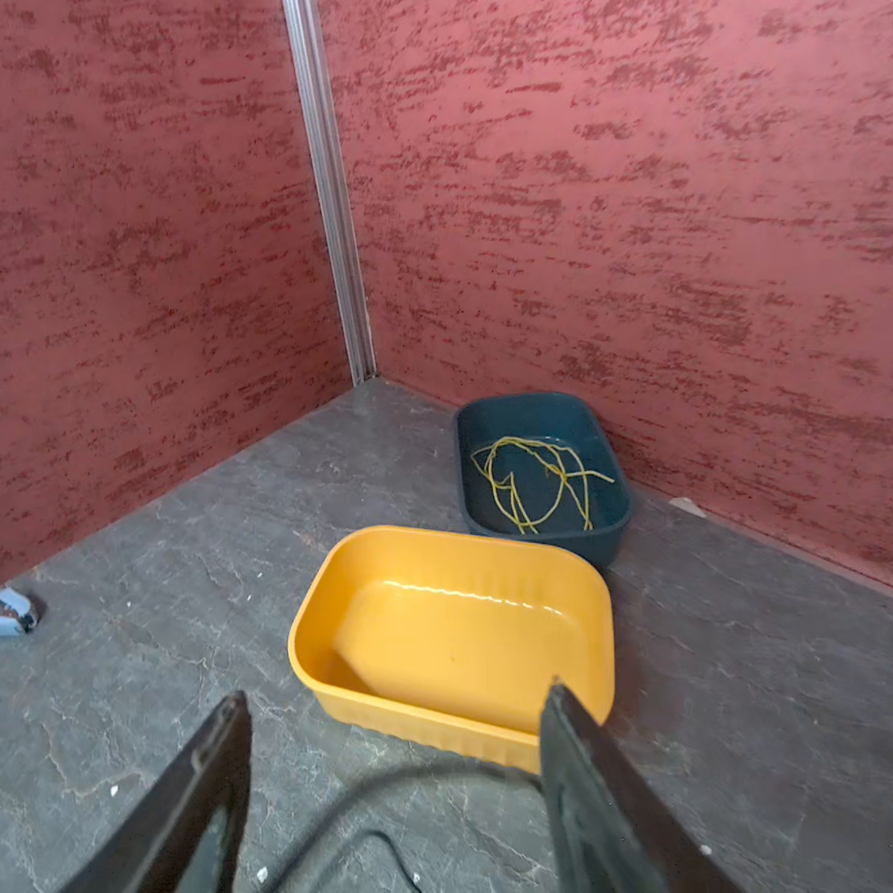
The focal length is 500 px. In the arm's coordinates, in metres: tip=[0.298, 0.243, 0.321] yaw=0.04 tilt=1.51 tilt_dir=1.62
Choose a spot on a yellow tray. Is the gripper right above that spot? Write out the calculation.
Yellow tray: at (439, 624)
Where the gripper would land: below the picture
Offset right in the picture ≈ 0.011 m
Offset up in the picture ≈ 0.265 m
Picture right, in the arm's axes = (cos(yaw), sin(yaw)) = (cos(0.04), sin(0.04)) = (0.999, 0.040)
Picture up, in the arm's axes = (-sin(yaw), cos(yaw)) = (-0.040, 0.999)
Move = offset right × picture right + offset up × picture up = 0.011 × (0.999, 0.040) + 0.265 × (-0.040, 0.999) = (0.000, 0.265) m
Goal = tip + move = (0.298, 0.243) + (0.000, 0.265) = (0.298, 0.508) m
Length of the move = √(0.000² + 0.265²) = 0.265 m
Lined up (within 0.02 m)? 0.265 ≥ 0.02, so no
